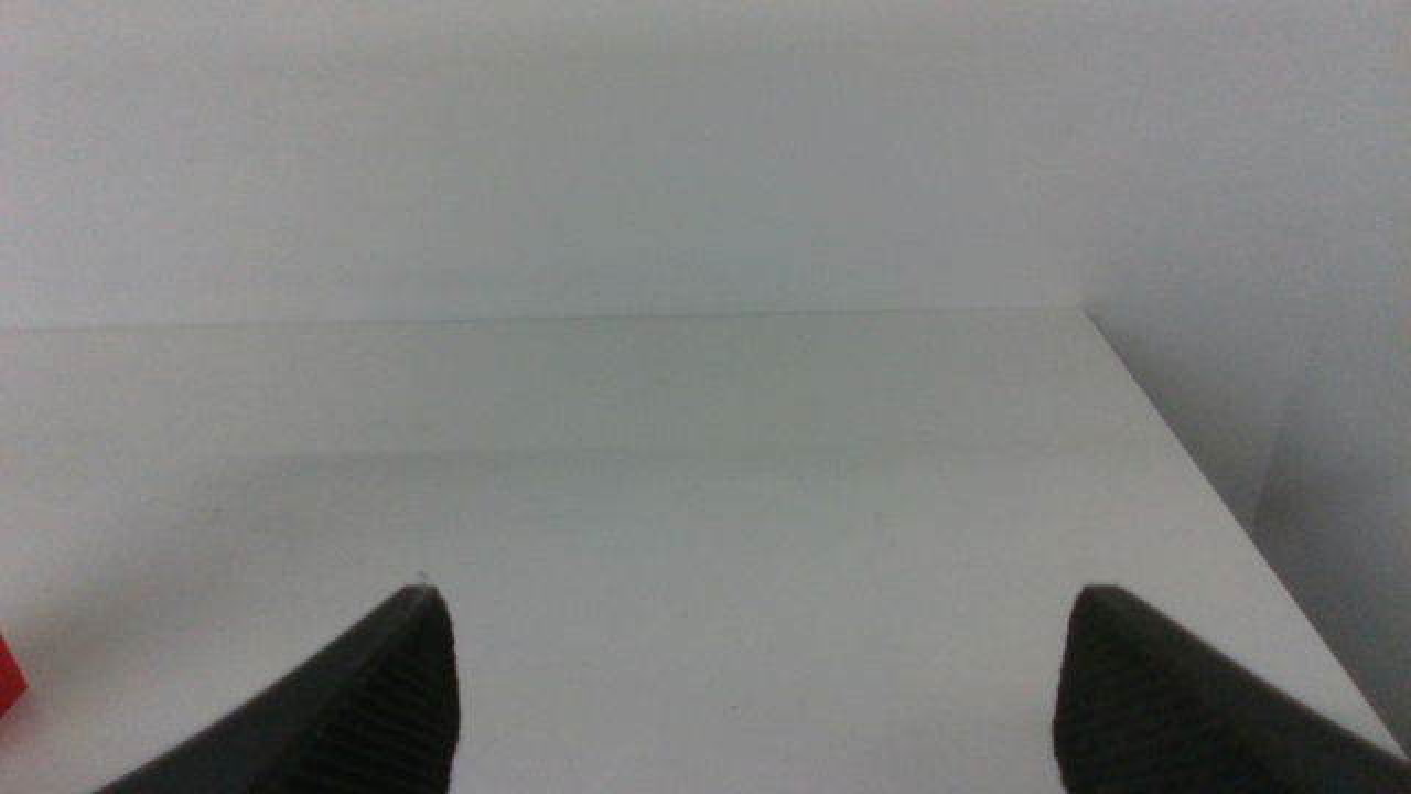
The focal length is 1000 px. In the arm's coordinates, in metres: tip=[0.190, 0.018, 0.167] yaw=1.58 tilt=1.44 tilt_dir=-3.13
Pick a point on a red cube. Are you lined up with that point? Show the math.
Red cube: pixel (12, 680)
Going straight down, the gripper lands: below the picture
Gap right in the picture ~ -0.259 m
Gap up in the picture ~ 0.179 m
Picture right, in the arm's axes = (cos(yaw), sin(yaw)) = (cos(1.58), sin(1.58)) = (-0.009, 1.000)
Picture up, in the arm's axes = (-sin(yaw), cos(yaw)) = (-1.000, -0.009)
Move = gap right * picture right + gap up * picture up = -0.259 * (-0.009, 1.000) + 0.179 * (-1.000, -0.009) = (-0.177, -0.261) m
Goal = tip + move = (0.190, 0.018) + (-0.177, -0.261) = (0.013, -0.243) m
Length of the move = sqrt((-0.177)**2 + (-0.261)**2) = 0.315 m
Lined up (within 0.02 m)? 0.315 >= 0.02, so no
